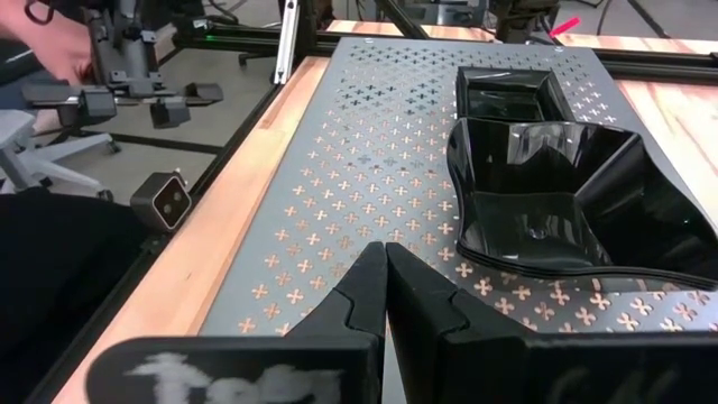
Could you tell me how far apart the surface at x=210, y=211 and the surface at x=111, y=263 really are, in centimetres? 30.6 centimetres.
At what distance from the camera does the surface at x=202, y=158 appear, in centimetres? 182.7 centimetres.
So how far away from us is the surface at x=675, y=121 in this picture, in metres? 0.497 metres.
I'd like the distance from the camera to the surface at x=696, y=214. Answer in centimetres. 13.1 centimetres.
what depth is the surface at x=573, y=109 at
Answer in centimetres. 25.5 centimetres.
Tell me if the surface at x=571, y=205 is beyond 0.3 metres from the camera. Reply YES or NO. NO.
